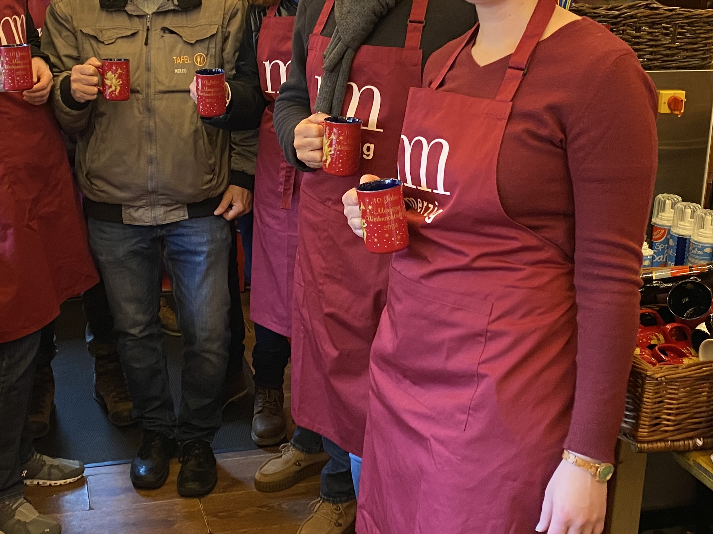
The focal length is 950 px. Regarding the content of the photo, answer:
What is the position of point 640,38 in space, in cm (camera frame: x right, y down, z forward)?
(79, -64, 268)

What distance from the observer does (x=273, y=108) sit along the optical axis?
261 centimetres

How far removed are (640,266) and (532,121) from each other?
0.88 ft

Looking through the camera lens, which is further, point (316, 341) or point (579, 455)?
point (316, 341)

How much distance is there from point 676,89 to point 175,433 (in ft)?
6.15

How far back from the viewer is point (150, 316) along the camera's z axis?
291 cm

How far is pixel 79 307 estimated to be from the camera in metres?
4.56

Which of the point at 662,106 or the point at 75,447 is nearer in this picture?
the point at 662,106

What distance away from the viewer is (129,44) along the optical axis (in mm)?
2610

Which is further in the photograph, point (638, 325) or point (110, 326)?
point (110, 326)

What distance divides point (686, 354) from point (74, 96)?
5.41 ft

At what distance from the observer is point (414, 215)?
1.63 m

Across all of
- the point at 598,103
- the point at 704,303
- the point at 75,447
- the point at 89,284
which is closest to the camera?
the point at 598,103

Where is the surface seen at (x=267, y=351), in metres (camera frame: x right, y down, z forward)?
(-0.32, 0.29, 3.34)

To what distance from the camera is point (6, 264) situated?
96.6 inches

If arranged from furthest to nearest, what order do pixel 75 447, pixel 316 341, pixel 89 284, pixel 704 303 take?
pixel 75 447, pixel 89 284, pixel 316 341, pixel 704 303

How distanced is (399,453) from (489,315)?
0.34m

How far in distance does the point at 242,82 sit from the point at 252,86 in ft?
0.11

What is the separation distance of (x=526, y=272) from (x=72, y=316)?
342 cm

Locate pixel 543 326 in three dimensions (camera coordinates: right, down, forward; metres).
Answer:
(0.29, 0.09, 1.51)

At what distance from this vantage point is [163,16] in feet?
8.63

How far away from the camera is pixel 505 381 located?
1522 millimetres

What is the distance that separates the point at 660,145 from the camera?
109 inches
